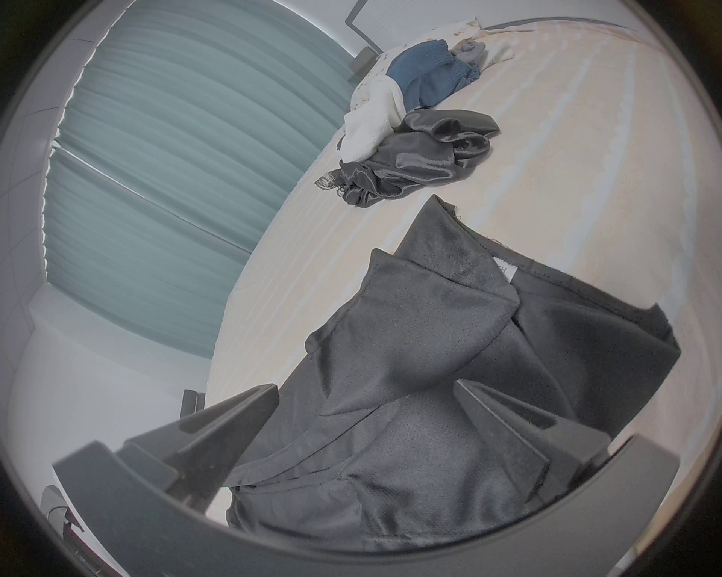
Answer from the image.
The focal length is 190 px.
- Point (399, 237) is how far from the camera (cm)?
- ~20.8cm
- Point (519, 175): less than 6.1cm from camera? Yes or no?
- no
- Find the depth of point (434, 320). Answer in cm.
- ~13.2cm
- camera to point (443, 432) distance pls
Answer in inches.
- ~3.7in
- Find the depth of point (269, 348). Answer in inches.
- ~14.2in
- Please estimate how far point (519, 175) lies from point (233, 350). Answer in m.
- ~0.828m
